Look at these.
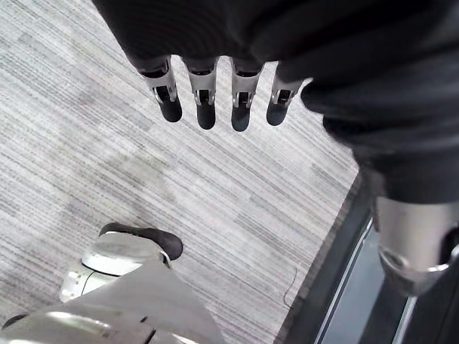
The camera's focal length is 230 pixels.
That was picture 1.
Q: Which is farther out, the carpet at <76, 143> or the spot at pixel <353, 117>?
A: carpet at <76, 143>
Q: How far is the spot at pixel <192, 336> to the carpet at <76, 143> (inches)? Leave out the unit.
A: 21.1
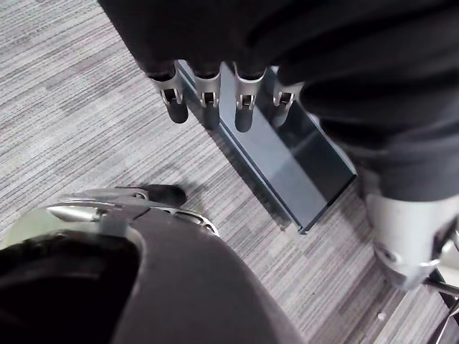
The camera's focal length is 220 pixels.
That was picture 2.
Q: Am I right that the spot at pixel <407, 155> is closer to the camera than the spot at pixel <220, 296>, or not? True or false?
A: True.
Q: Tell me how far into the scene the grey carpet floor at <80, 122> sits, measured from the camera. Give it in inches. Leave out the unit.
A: 21.8
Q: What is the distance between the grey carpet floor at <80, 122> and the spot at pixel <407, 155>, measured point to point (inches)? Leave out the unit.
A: 26.6
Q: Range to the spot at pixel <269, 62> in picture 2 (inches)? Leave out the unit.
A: 2.9
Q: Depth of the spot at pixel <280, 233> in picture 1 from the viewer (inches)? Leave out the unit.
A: 24.4
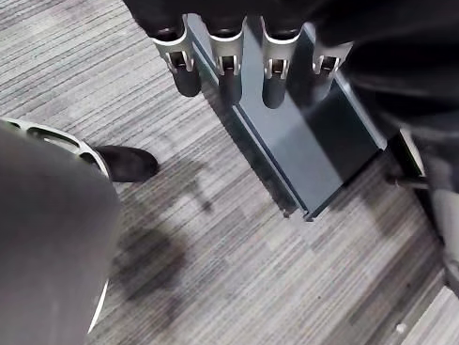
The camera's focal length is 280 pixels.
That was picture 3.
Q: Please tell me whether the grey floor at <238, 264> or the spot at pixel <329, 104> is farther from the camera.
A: grey floor at <238, 264>
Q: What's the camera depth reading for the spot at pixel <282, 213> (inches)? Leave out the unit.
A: 27.0
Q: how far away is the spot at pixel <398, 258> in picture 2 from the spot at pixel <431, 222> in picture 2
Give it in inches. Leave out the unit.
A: 1.1
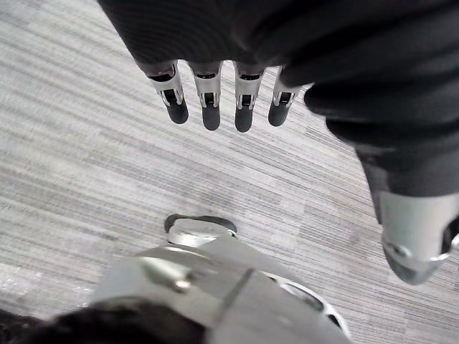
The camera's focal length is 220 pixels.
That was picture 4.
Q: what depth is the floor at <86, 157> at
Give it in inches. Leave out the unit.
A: 20.2
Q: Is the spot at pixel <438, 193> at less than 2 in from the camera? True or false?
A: False.
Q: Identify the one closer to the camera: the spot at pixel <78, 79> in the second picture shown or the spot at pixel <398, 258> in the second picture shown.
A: spot at pixel <398, 258> in the second picture shown
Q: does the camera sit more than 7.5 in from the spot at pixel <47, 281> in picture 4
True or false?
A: True.
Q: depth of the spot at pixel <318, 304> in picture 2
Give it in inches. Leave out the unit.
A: 27.5
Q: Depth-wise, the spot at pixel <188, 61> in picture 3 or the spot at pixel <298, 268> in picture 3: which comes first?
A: spot at pixel <188, 61> in picture 3
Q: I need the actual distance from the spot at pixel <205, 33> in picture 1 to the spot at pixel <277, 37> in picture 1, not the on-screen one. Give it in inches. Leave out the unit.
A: 0.9
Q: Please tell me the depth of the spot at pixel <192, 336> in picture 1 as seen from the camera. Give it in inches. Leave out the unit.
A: 5.3
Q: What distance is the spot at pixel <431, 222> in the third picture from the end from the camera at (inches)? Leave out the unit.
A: 3.4
